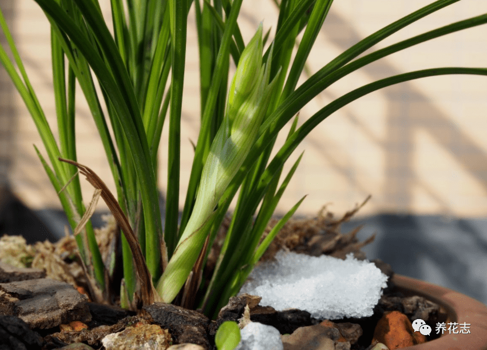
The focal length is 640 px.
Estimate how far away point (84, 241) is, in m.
0.258
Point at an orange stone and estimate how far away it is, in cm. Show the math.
Position in the image: (72, 326)
Opposite edges: (59, 327), (87, 326)
Span in pixels = √((87 − 59)² + (327 − 326)²) = 28 px
Actual span ≈ 1.0 cm
Depth = focal length × actual span / span in pixels = 640 × 1.0 / 28 = 22.9 cm
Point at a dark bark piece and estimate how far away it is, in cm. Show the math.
Position in the image: (106, 314)
Opposite edges: (90, 312), (134, 314)
Span in pixels = √((134 − 90)² + (314 − 312)²) = 44 px
Actual span ≈ 1.6 cm
Depth = focal length × actual span / span in pixels = 640 × 1.6 / 44 = 23.3 cm
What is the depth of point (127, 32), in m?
0.257
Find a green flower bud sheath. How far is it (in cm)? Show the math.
Position in the image: (222, 160)
Opposite edges: (167, 302), (261, 27)
Span in pixels = √((261 − 167)² + (302 − 27)²) = 291 px
Actual span ≈ 9.6 cm
Depth = focal length × actual span / span in pixels = 640 × 9.6 / 291 = 21.1 cm
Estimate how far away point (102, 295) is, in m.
0.264
